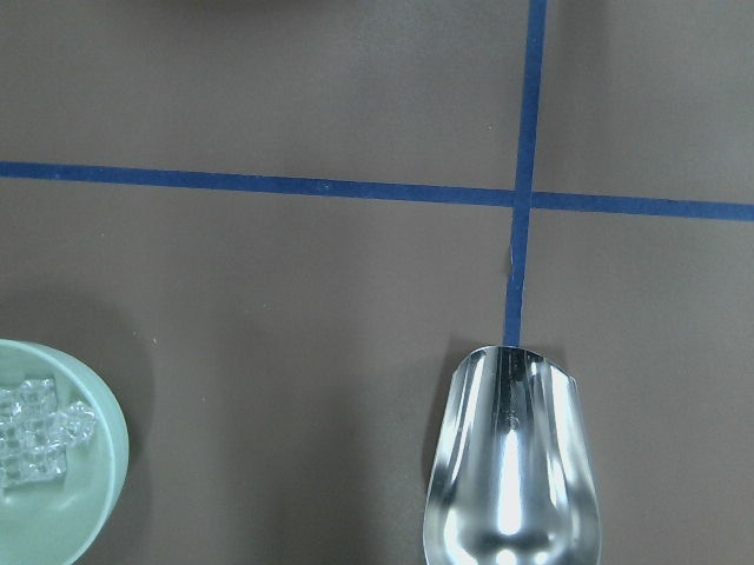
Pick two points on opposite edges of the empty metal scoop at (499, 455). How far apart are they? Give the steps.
Real size ≈ 8.8 cm
Opposite edges: (435, 455), (588, 455)
Size in the image = 588 − 435 = 153 px
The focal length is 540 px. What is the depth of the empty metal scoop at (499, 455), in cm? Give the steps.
Depth = focal length × real size ÷ size in the image = 540 × 8.8 ÷ 153 = 31.1 cm
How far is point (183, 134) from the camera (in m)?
0.336
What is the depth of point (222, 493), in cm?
34.3
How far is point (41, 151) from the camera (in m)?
0.341
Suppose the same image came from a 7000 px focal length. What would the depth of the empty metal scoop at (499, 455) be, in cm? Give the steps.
Depth = focal length × real size ÷ size in the image = 7000 × 8.8 ÷ 153 = 402.6 cm
